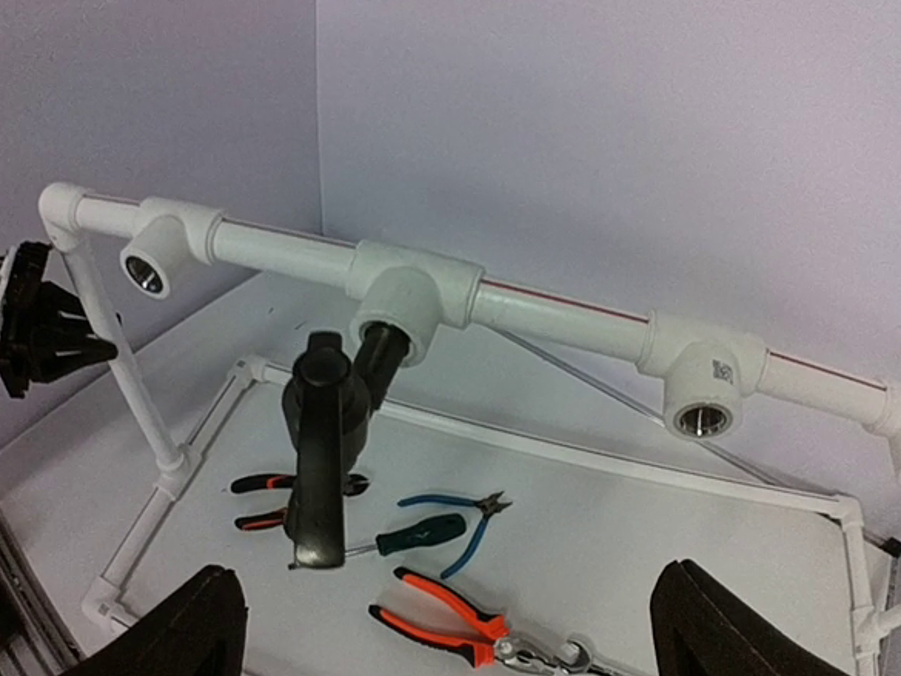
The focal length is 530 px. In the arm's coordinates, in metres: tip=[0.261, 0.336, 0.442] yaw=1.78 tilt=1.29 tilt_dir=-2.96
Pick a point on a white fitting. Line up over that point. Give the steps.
White fitting: pixel (707, 364)
Going straight down, the gripper lands: below the image
Offset right in the image ≈ 0.123 m
Offset up in the image ≈ 0.118 m
Image right, in the arm's axes = (cos(yaw), sin(yaw)) = (cos(1.78), sin(1.78)) = (-0.208, 0.978)
Image up, in the arm's axes = (-sin(yaw), cos(yaw)) = (-0.978, -0.208)
Move = offset right × image right + offset up × image up = 0.123 × (-0.208, 0.978) + 0.118 × (-0.978, -0.208) = (-0.141, 0.096) m
Target = tip + move = (0.261, 0.336) + (-0.141, 0.096) = (0.120, 0.432) m
Distance to move = √((-0.141)² + 0.096²) = 0.171 m
Lined up to begin with (within 0.02 m)? 0.171 ≥ 0.02, so no
